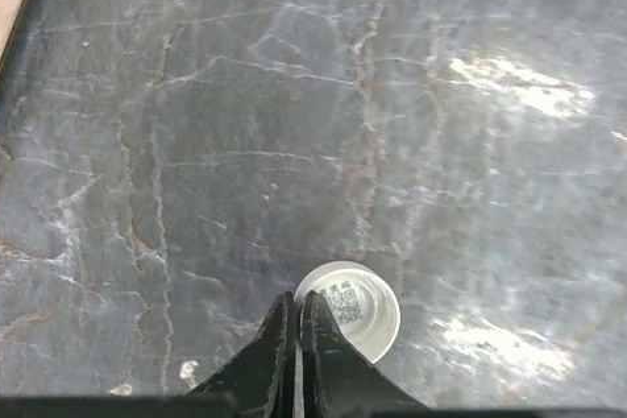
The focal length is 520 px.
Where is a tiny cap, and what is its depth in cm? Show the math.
Location: (360, 298)
Edges: (314, 270), (396, 335)
Size in the image = √((396 − 314)² + (335 − 270)²) = 105 px
Physical size ≈ 3.2 cm
Distance = focal length × physical size / size in the image = 520 × 3.2 / 105 = 15.8 cm
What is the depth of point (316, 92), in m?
0.14
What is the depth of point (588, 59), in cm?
13.4
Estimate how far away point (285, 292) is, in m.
0.16
